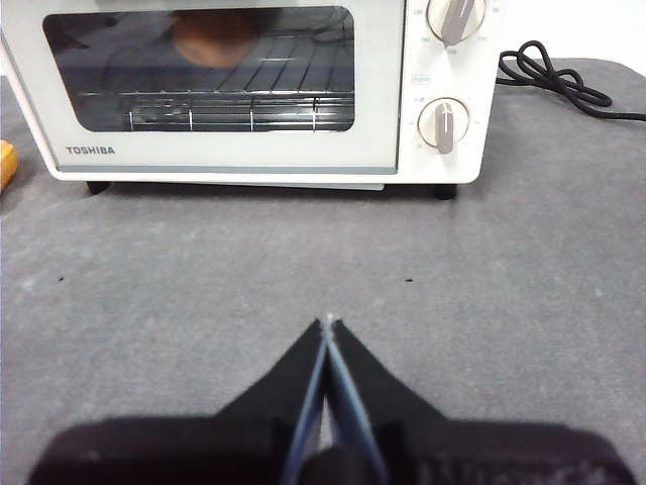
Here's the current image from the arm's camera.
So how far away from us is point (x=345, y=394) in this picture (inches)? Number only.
3.7
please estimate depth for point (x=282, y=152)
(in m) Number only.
0.365
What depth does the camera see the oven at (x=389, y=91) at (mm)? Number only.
329
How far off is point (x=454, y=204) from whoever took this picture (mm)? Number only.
390
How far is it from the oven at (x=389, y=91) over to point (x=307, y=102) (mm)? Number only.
61
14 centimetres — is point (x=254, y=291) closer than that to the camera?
No.
